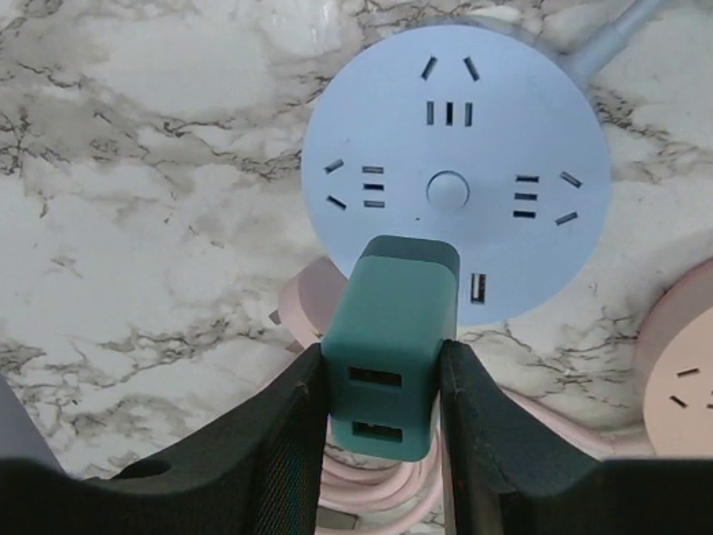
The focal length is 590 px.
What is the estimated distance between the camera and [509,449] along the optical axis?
7.9cm

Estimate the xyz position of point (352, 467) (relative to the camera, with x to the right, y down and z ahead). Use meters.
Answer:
(-0.002, 0.106, 0.314)

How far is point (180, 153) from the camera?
0.865ft

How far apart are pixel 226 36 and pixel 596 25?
0.448ft

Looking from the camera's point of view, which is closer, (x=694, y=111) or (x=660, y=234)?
(x=694, y=111)

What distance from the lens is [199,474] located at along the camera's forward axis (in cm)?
7.2

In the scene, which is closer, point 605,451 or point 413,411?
point 413,411

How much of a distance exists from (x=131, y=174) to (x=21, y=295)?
0.367 ft

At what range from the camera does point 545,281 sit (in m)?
0.207

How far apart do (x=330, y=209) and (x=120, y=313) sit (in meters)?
0.155

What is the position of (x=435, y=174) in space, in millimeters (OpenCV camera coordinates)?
(28, -32, 202)

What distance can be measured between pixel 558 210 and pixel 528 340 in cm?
7.8

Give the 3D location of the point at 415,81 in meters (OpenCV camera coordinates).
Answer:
(0.019, -0.060, 0.191)

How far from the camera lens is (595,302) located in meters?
0.235

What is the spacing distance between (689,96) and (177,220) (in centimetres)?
21.7

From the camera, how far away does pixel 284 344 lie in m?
0.294

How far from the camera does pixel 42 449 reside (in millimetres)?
408

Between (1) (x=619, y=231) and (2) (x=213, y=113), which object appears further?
(2) (x=213, y=113)

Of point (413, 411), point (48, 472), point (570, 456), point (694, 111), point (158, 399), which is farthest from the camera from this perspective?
point (158, 399)

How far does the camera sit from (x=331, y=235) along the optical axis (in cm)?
22.5

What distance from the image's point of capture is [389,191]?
21.0 cm

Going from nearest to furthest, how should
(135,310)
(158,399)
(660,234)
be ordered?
(660,234), (135,310), (158,399)

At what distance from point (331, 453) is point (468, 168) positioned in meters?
0.188
